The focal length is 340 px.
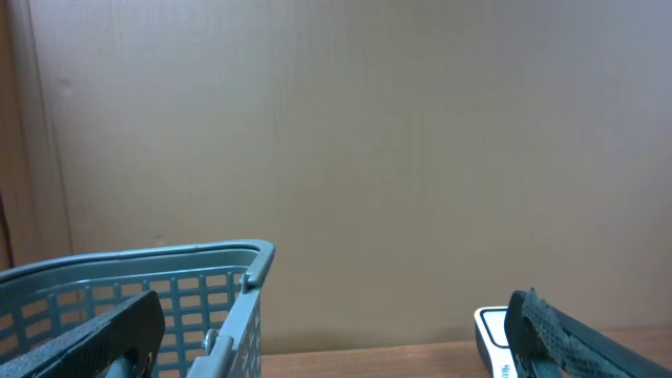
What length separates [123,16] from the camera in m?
0.61

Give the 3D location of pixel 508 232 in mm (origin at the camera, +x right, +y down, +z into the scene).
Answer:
(326, 81, 647)

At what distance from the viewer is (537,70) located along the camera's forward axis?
2.009 ft

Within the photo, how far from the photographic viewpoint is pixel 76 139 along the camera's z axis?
63.4 centimetres

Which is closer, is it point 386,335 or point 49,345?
point 49,345

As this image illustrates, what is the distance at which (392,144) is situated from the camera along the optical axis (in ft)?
2.06

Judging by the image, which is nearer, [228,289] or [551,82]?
[228,289]

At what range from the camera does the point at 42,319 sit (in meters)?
0.40

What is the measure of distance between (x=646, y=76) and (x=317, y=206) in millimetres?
643

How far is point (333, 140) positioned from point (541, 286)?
0.49 m

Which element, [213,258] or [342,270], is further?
[342,270]

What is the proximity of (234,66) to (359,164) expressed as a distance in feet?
0.95

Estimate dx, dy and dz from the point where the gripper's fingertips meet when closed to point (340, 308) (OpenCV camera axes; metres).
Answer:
(0.007, 0.199, 0.576)

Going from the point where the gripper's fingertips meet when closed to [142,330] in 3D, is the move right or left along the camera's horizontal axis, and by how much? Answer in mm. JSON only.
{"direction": "left", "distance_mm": 48}

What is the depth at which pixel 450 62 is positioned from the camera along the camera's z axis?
61.3cm

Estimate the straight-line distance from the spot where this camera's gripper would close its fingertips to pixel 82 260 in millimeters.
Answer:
449

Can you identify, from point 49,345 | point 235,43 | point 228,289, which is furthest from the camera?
point 235,43

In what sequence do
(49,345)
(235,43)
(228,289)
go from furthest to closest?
(235,43), (228,289), (49,345)

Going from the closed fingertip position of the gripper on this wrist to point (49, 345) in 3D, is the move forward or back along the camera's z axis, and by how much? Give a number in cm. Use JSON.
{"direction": "back", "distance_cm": 2.9}

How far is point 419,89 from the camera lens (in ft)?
2.03

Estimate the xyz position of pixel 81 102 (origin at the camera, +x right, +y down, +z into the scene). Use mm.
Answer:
(-477, -163, 627)

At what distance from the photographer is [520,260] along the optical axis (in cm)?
65.2

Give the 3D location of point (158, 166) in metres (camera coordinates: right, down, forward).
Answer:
(-0.338, -0.044, 0.639)

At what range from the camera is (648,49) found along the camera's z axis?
606mm

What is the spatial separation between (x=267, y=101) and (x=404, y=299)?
460 mm

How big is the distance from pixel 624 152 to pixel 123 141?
36.77 inches

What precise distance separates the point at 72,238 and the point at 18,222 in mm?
97
